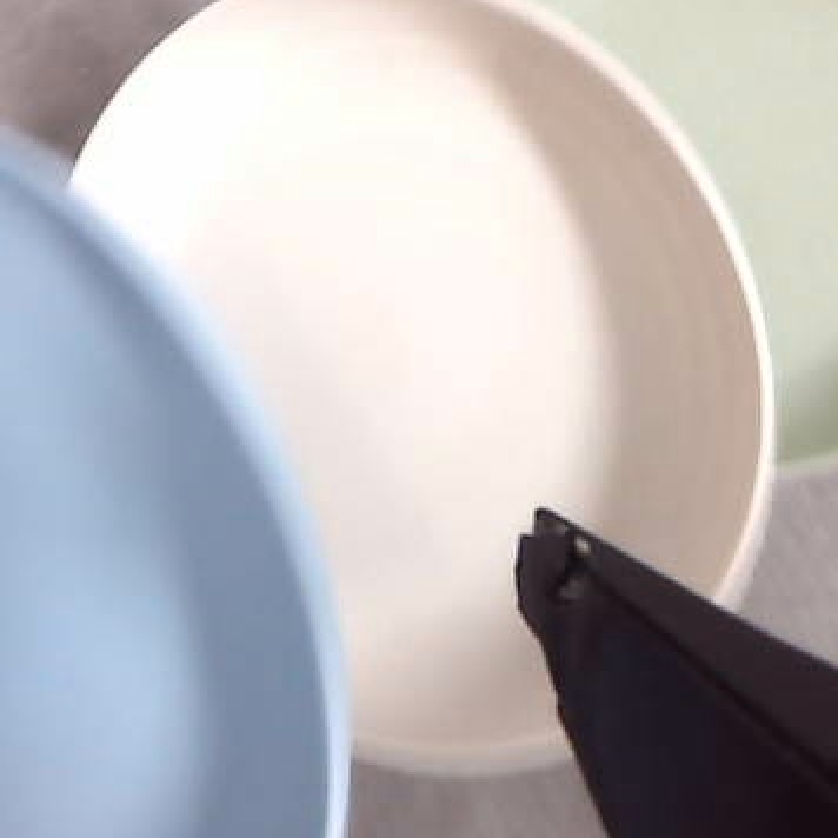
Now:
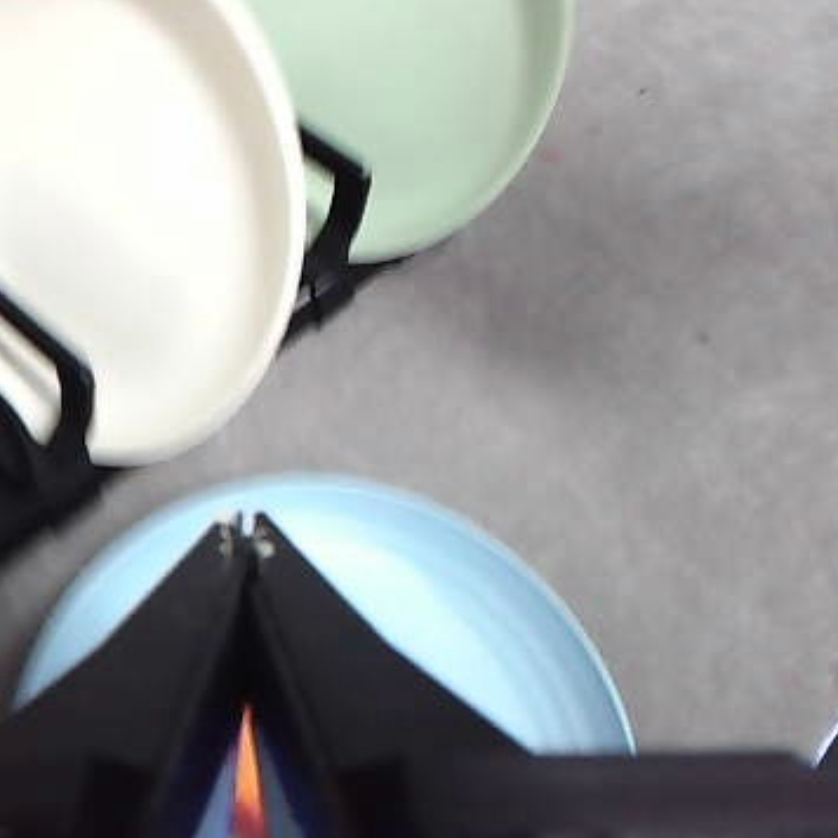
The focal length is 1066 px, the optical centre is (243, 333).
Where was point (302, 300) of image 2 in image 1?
hidden
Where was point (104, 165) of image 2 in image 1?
[375, 300]
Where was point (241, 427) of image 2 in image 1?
hidden
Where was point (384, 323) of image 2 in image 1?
hidden
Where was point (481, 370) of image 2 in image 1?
hidden
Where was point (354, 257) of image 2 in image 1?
hidden
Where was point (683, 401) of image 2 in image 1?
out of view
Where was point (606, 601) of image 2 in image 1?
out of view
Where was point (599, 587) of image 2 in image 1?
out of view
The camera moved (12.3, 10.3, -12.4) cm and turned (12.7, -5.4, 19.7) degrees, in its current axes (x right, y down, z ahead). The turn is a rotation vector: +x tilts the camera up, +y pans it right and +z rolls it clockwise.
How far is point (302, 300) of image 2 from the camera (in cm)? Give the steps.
Same point in image 1: hidden, so can't triangulate
Depth by eye ≈ 47.5 cm
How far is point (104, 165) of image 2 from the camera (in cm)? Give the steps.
Same point in image 1: (375, 300)
Lens distortion: small
With the camera's turn undone = (375, 300) rotated by (-12.7, 5.4, -19.7) degrees = (501, 474)
Disparity in x = 501 − 104 = 397 px
Pixels from centre = 501 − 243 = 258 px
Depth = (focal length × move right − pixels from centre × move ahead) / disparity = (1066 × 12.3 − 258 × (-12.4)) / 397 = (13111.8 − (-3199.2)) / 397 = 16311 / 397 = 41.1 cm
